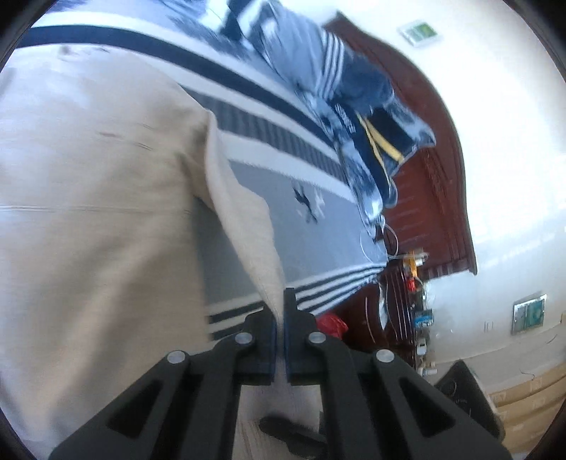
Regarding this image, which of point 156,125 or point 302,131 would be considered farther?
point 302,131

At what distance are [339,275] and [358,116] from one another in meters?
0.694

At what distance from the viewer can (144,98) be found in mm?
231

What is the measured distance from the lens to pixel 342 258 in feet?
1.973

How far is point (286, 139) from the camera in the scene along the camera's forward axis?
21.21 inches

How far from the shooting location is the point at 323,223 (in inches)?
22.23

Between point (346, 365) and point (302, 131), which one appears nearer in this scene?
point (346, 365)

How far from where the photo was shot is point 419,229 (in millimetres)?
1076

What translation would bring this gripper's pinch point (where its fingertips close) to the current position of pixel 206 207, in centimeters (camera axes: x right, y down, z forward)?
(-10.2, -7.6, 15.4)

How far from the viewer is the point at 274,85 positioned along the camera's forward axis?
23.56 inches

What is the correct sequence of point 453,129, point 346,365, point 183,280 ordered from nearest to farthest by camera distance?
point 346,365 < point 183,280 < point 453,129

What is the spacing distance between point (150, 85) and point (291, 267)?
0.420 m

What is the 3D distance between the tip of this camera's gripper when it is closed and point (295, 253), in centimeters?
31.4

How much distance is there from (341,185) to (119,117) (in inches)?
27.60

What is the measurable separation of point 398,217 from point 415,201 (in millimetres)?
142

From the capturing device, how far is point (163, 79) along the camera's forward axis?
0.852 feet

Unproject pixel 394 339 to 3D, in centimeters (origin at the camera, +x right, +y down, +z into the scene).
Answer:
(61.0, 54.2, 95.9)

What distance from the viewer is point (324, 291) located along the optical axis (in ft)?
1.624

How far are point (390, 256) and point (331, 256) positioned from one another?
0.625 m

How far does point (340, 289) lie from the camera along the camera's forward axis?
55.2 centimetres

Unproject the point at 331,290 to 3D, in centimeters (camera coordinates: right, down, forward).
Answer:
(12.5, 13.0, 51.7)

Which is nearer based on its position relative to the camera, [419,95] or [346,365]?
[346,365]

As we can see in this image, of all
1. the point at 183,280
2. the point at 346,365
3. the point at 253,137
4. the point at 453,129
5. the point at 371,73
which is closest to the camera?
the point at 346,365

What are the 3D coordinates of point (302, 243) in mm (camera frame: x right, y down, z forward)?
(46, 14, 469)

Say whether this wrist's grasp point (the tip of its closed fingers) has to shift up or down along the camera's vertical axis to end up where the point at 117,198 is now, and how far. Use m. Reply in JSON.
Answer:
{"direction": "up", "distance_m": 0.079}

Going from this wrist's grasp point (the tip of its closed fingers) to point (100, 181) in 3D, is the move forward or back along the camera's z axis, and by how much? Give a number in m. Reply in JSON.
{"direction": "forward", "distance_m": 0.049}

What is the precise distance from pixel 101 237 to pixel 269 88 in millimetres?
622
